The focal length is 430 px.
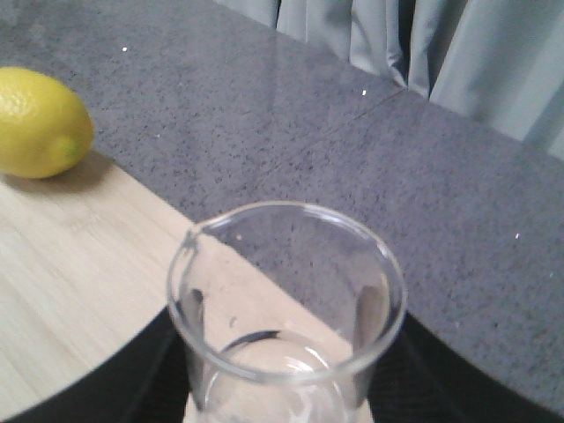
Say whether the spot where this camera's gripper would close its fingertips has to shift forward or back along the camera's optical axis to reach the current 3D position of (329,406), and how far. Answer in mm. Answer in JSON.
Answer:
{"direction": "back", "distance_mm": 22}

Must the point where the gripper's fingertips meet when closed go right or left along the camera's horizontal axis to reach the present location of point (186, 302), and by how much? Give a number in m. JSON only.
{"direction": "left", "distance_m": 0.023}

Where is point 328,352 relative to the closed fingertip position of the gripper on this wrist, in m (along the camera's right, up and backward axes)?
(0.012, -0.013, -0.011)

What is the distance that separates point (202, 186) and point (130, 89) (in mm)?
157

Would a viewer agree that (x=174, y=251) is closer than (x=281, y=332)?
No

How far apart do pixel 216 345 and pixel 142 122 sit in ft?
0.948

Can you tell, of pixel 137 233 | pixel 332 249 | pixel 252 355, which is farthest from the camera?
pixel 137 233

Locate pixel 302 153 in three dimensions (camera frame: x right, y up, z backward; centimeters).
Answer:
(1.5, 4.2, -37.0)

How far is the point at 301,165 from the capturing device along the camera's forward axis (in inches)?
14.05

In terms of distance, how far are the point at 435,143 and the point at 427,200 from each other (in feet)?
0.297

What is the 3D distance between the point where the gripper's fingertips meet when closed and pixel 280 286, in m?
0.010

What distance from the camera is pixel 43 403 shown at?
6.7 cm

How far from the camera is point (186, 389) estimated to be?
0.324 feet

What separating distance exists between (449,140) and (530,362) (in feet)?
0.745

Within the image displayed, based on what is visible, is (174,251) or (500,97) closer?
(174,251)

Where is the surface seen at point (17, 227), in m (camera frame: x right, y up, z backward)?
(-0.154, -0.015, -0.251)

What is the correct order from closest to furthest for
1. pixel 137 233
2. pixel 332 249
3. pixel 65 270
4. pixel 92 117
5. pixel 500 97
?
1. pixel 332 249
2. pixel 65 270
3. pixel 137 233
4. pixel 92 117
5. pixel 500 97

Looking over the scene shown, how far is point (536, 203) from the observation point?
1.174 ft

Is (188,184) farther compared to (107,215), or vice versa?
(188,184)

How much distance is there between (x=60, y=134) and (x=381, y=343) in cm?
23.1

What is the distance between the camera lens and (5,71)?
0.256 meters

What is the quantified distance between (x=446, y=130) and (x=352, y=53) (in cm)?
16.4

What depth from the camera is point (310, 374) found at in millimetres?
74

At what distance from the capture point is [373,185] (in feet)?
1.144

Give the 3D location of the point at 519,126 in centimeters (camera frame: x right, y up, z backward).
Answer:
(23.9, 7.7, -44.5)

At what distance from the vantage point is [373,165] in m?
0.369

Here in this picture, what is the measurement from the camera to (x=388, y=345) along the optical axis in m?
0.089
